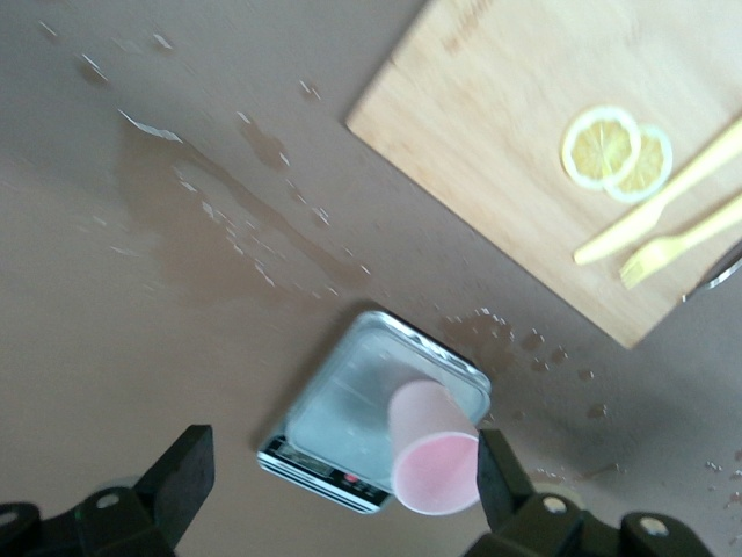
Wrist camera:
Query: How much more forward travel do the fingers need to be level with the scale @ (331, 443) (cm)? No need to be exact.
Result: 24
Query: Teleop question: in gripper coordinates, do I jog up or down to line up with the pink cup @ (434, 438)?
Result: down
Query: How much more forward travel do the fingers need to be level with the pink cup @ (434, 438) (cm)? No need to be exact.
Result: 14
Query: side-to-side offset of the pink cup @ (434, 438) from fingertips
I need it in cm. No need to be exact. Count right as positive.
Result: 5
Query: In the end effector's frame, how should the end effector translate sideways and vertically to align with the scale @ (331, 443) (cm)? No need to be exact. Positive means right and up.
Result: -3, -11
